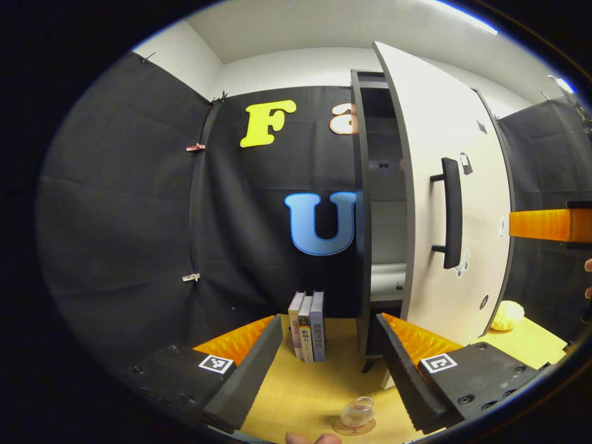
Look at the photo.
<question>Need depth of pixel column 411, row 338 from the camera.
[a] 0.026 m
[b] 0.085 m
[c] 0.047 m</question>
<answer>[b] 0.085 m</answer>
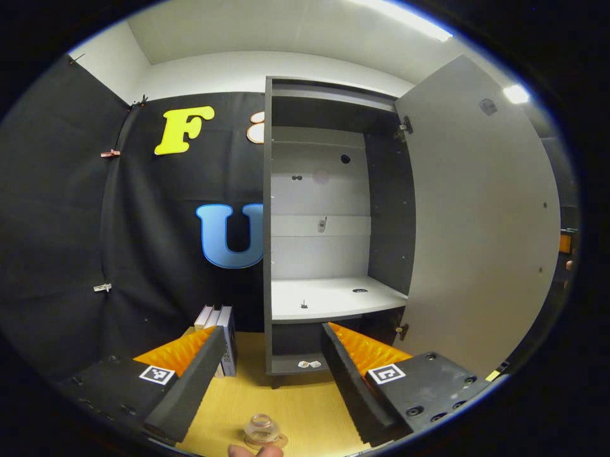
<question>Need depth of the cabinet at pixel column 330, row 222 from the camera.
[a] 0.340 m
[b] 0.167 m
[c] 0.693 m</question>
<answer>[c] 0.693 m</answer>
